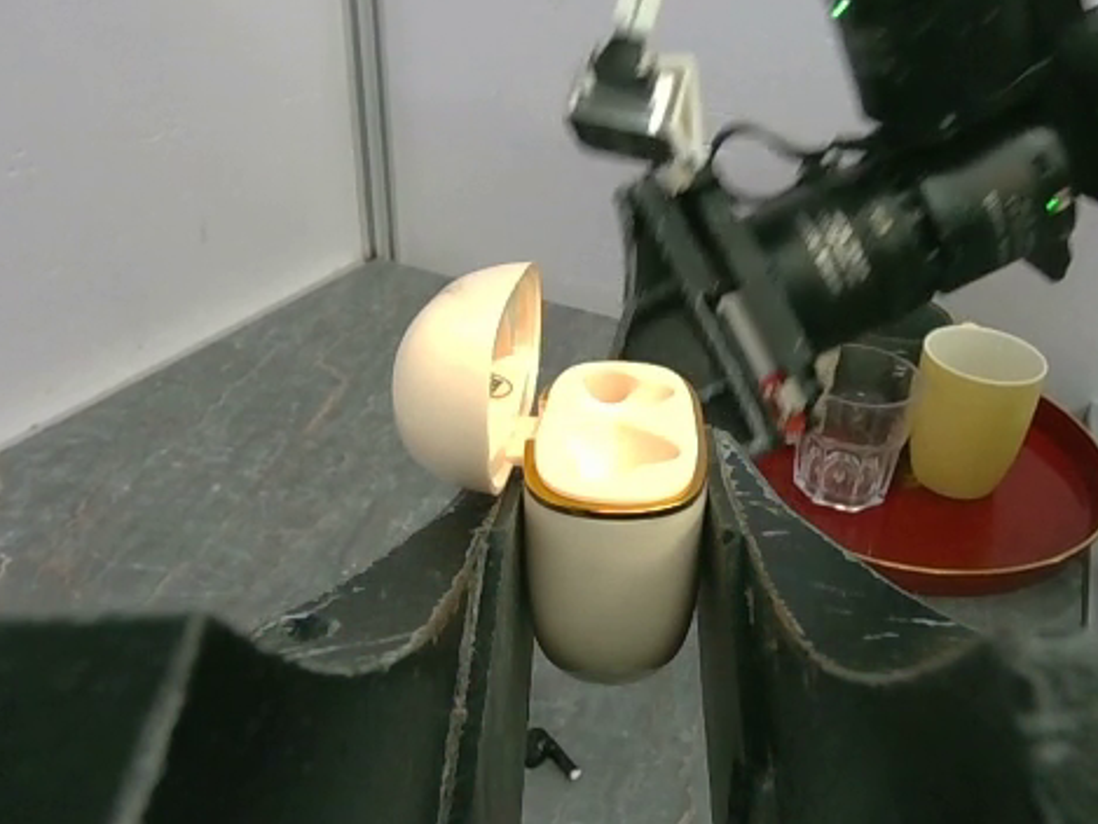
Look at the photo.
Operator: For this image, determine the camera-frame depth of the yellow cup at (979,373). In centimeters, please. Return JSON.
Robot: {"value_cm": 63.3}
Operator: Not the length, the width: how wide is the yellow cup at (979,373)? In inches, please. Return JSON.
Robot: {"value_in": 2.9}
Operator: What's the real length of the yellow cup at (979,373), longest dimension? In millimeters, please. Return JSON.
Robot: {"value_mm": 119}
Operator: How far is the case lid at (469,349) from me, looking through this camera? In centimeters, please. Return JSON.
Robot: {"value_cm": 10.4}
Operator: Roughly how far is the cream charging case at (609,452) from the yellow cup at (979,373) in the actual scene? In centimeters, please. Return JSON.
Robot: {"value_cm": 57.5}
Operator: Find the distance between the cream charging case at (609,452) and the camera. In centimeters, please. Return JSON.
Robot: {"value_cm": 11.2}
